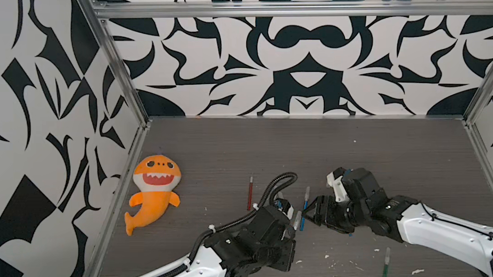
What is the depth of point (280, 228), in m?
0.64
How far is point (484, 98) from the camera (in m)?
1.17
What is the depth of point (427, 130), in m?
1.24
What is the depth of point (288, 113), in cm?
126.3
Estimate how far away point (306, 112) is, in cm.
125.9
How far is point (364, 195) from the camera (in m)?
0.69
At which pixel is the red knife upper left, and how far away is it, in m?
(249, 194), 1.024 m
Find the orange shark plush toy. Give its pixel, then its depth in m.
(156, 177), 0.971 m
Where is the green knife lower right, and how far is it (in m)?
(386, 266), 0.888 m
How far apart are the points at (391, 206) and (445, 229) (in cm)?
12.0
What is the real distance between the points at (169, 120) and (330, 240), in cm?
72.0
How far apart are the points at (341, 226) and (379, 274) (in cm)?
20.7
